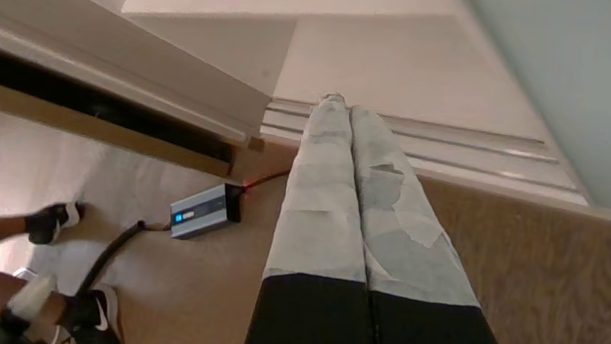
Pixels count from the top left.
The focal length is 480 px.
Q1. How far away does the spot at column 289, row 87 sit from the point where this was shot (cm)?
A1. 120.3 cm

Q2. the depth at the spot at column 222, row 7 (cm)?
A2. 68.8 cm

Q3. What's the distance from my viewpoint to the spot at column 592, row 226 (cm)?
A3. 83.5 cm

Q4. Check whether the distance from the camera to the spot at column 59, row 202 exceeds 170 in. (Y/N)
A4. N

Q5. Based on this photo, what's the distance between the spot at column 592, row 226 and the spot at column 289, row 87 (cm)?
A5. 72.3 cm

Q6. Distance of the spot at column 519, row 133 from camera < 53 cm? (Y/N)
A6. N

